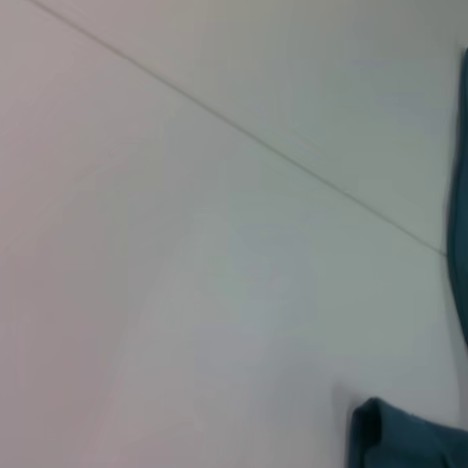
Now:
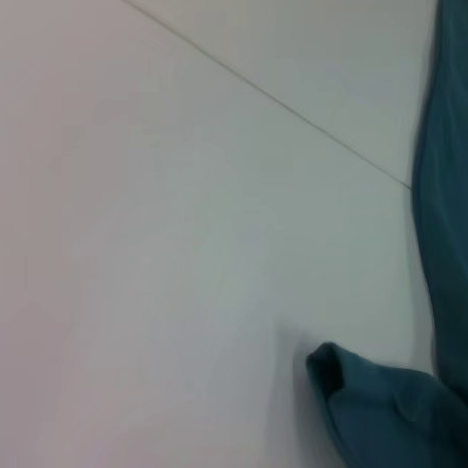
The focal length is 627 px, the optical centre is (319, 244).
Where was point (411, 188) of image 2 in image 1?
[447, 255]
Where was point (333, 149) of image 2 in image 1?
[372, 220]
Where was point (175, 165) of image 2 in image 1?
[231, 240]
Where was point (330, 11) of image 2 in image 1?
[362, 91]
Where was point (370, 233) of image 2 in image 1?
[411, 300]
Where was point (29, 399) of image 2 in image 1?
[110, 467]
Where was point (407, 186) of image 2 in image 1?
[443, 253]
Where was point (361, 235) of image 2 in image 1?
[402, 302]
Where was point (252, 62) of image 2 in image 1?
[294, 141]
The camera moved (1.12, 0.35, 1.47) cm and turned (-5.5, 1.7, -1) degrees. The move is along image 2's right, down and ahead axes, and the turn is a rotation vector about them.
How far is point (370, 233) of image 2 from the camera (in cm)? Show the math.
In image 1: (411, 300)
Lens distortion: small
Corrected for the turn = (411, 300) rotated by (5.5, -1.7, 1) degrees = (391, 241)
Shift in x = 391 - 370 = 21 px
Pixels from centre = 391 - 319 = 72 px
Depth = (focal length · move right - pixels from centre · move ahead) / shift = (627 · 1.12 - 72 · 1.47) / 21 = (702.24 - 105.84) / 21 = 596.4 / 21 = 28.4 cm
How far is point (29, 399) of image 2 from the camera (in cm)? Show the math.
In image 1: (110, 467)
Lens distortion: small
Corrected for the turn = (110, 467) rotated by (5.5, -1.7, 1) degrees = (92, 399)
Shift in x = 92 - 29 = 63 px
Pixels from centre = 92 - 319 = -227 px
Depth = (focal length · move right - pixels from centre · move ahead) / shift = (627 · 1.12 - (-227) · 1.47) / 63 = (702.24 - (-333.69)) / 63 = 1035.93 / 63 = 16.4 cm
